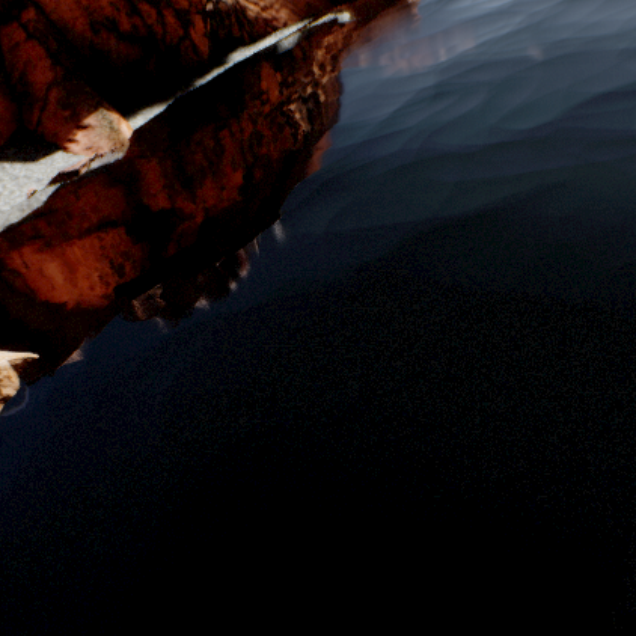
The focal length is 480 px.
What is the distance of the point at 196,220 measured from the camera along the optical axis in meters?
17.1

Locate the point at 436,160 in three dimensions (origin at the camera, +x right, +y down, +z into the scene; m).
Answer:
(3.49, -4.70, 15.54)

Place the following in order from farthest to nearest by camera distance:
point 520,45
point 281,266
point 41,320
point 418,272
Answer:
point 520,45 > point 41,320 > point 281,266 > point 418,272

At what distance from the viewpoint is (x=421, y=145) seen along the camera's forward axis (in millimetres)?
16567

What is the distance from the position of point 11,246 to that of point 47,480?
1494 cm

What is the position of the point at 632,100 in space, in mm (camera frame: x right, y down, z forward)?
(8665, -5987, 15018)

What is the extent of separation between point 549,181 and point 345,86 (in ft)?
43.4

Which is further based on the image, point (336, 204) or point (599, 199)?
point (336, 204)

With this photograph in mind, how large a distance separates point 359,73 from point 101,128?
14.8 meters

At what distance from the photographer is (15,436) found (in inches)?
430

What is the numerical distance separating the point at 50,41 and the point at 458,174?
2761 cm

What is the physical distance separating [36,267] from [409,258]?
47.4ft

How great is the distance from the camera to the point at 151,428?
997 centimetres

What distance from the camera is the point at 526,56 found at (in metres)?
19.6

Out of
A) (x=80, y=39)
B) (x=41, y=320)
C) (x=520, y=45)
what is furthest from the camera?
(x=80, y=39)

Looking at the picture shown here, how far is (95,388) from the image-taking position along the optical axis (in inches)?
454

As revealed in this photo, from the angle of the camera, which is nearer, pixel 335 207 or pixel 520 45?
pixel 335 207

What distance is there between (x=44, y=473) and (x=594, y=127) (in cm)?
1660

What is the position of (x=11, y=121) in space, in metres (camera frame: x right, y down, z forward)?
(-18.70, -11.85, 28.61)

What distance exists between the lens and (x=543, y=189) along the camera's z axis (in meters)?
12.9

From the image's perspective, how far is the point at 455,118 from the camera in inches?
684

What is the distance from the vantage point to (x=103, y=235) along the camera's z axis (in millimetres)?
18479

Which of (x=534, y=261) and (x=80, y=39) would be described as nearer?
(x=534, y=261)
